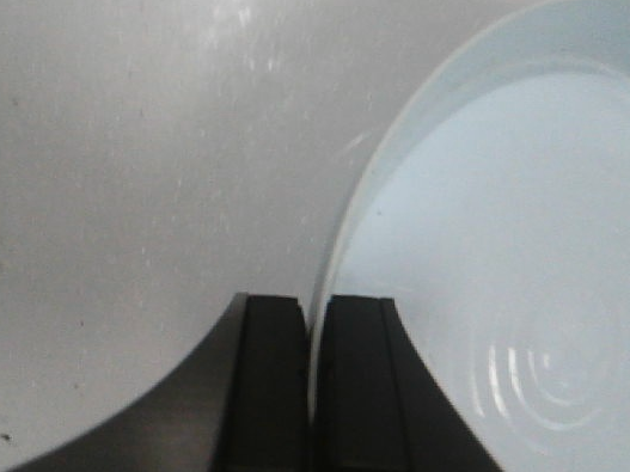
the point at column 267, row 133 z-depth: 18 cm
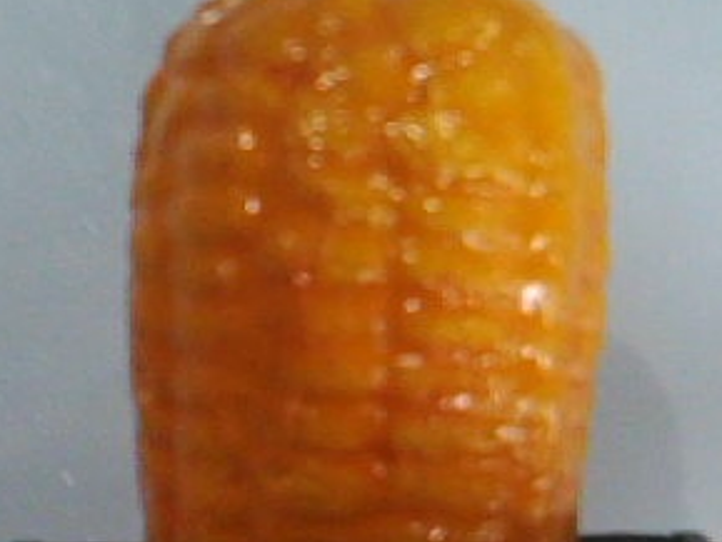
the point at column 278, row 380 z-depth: 9 cm
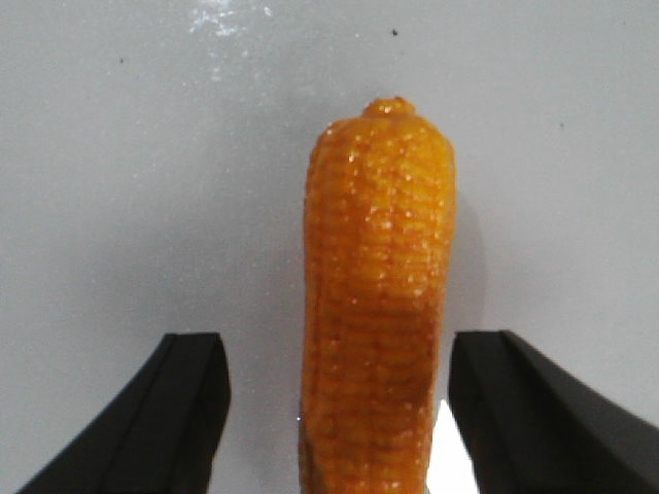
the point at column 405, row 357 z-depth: 13 cm
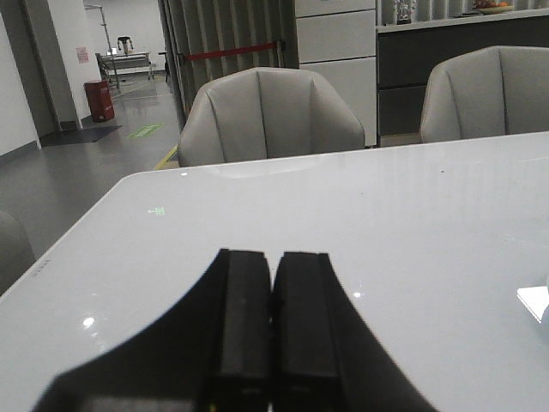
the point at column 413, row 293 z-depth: 42 cm
